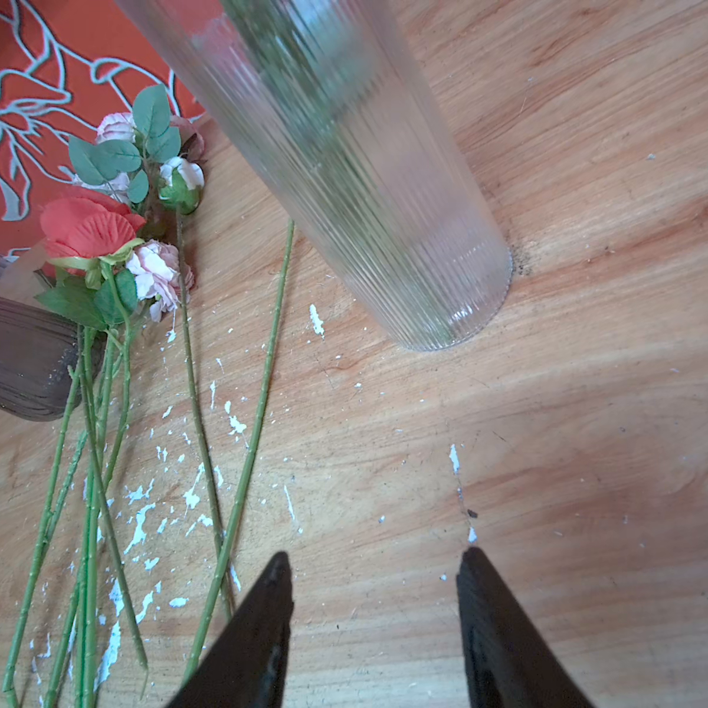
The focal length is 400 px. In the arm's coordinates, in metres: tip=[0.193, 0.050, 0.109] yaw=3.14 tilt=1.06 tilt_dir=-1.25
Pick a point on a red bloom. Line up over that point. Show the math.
Red bloom: pixel (90, 225)
Going straight down, the gripper lands at: (491, 569)
Gap right in the picture ≈ -0.289 m
Gap up in the picture ≈ 0.253 m
Picture right, in the arm's axes = (cos(yaw), sin(yaw)) = (cos(3.14), sin(3.14)) = (-1.000, 0.002)
Picture up, in the arm's axes = (-sin(yaw), cos(yaw)) = (-0.002, -1.000)
Move = gap right × picture right + gap up × picture up = -0.289 × (-1.000, 0.002) + 0.253 × (-0.002, -1.000) = (0.288, -0.254) m
Goal = tip + move = (0.193, 0.050) + (0.288, -0.254) = (0.481, -0.204) m
Distance to move = √(0.288² + (-0.254)²) = 0.384 m
Lined up to begin with (within 0.02 m)? 0.384 ≥ 0.02, so no
